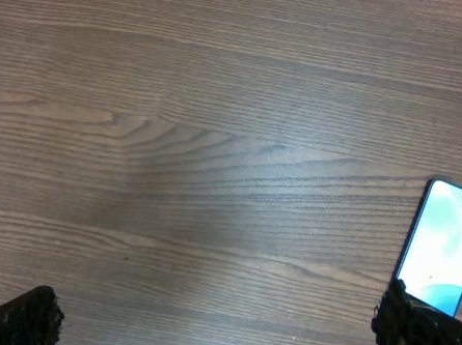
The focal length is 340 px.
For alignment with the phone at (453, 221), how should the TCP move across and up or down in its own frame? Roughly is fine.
right 25 cm, down 12 cm
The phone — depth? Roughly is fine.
36 cm
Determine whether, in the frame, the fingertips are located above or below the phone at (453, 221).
below
